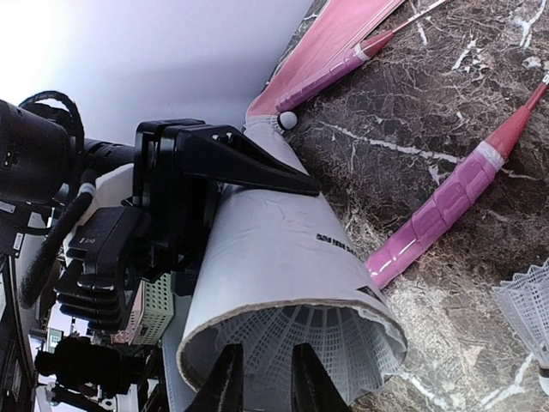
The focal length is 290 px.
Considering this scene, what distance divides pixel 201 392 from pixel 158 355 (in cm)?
78.4

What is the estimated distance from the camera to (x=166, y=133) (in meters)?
0.14

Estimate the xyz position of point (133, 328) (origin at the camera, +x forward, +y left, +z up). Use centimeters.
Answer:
(66.1, 34.2, -31.3)

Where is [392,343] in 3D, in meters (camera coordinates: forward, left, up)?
(0.086, -0.042, -0.046)

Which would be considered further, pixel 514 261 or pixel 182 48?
pixel 182 48

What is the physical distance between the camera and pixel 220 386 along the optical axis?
0.07 meters

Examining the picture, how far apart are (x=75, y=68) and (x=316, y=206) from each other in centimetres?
62.7

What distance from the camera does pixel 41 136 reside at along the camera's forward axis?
0.437ft

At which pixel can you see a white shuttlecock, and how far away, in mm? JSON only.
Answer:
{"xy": [343, 343], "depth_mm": 108}

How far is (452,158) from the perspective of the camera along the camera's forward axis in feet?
0.67

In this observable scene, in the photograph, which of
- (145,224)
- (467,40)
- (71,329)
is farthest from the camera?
(71,329)

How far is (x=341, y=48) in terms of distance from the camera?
0.36m

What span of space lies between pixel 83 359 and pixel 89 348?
4.81 inches

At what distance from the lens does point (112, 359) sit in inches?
87.86

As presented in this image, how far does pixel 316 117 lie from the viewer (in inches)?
15.26

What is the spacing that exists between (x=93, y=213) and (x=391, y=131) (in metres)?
0.26

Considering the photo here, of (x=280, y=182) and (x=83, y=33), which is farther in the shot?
(x=83, y=33)

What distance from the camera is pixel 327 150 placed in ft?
1.15
